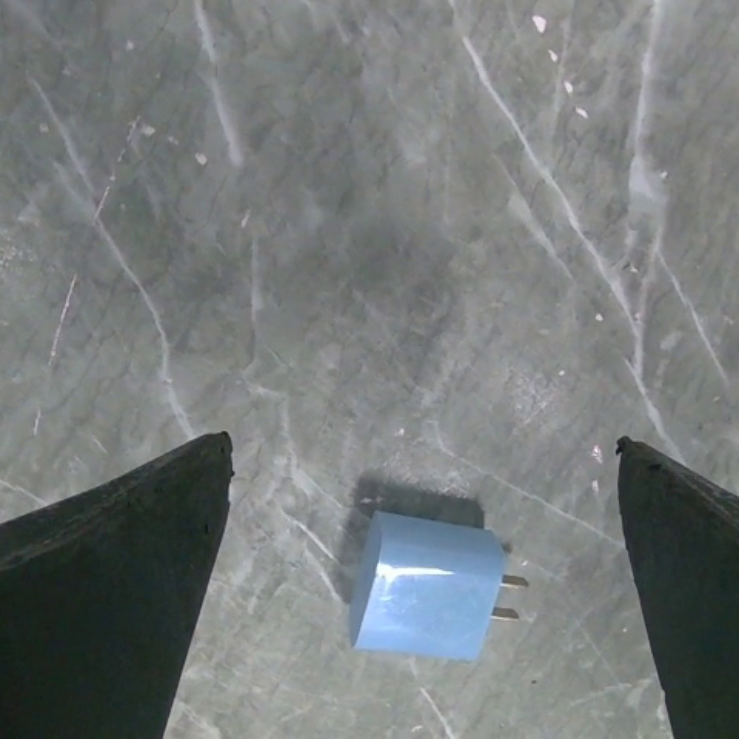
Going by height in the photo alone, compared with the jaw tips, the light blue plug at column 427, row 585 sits lower.
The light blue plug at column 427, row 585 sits 78 millimeters from the gripper's fingertips.
